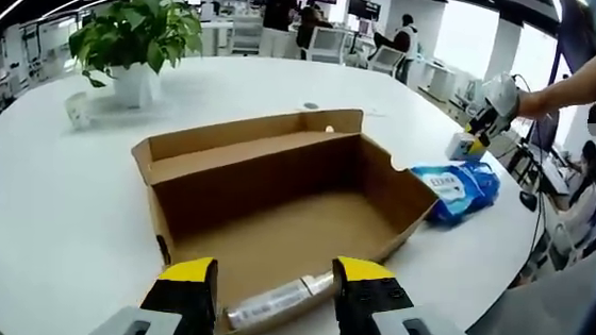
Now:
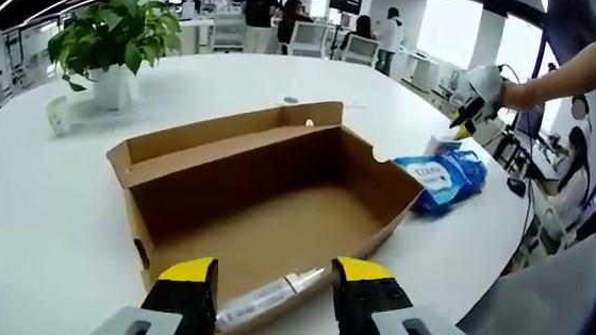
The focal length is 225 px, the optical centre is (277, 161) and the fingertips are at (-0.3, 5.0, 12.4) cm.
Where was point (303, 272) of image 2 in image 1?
[319, 275]
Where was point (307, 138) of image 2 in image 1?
[326, 145]
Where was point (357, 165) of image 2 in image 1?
[374, 173]
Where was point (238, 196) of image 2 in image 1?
[257, 198]
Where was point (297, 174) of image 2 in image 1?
[316, 180]
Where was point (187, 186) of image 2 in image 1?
[209, 186]
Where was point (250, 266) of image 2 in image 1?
[267, 267]
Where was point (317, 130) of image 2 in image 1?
[337, 137]
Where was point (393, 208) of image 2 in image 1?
[408, 217]
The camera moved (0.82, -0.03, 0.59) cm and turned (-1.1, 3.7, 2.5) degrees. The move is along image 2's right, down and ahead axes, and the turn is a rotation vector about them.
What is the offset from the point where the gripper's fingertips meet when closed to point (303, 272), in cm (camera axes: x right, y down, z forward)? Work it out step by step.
In image 1: (319, 275)
Lens distortion: too large to triangulate
Estimated depth ≈ 20.5 cm
Right of the camera ≈ 2.7 cm
Down from the camera ≈ 11.1 cm
Offset = (right, down, depth) - fingertips = (2.7, 11.1, 20.5) - (-0.3, 5.0, 12.4) = (3.0, 6.1, 8.1) cm
Would the fingertips close on that exact spot? no
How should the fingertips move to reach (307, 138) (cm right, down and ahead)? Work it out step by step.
In image 1: (326, 145)
Lens distortion: small
With the camera's turn undone = (326, 145) rotated by (1.1, -3.7, -2.5) degrees = (310, 139)
Shift in x = 310 - 307 = 3 px, too small to triangulate
Estimated depth ≈ 29.0 cm
Right of the camera = (x - centre x) · depth / focal length = (307 - 277) · 29.0 / 225 = 3.9 cm
Down from the camera = (y - centre y) · depth / focal length = (138 - 161) · 29.0 / 225 = -3.0 cm
Offset = (right, down, depth) - fingertips = (3.9, -3.0, 29.0) - (-0.3, 5.0, 12.4) = (4.2, -8.0, 16.6) cm
Would the fingertips close on that exact spot? no
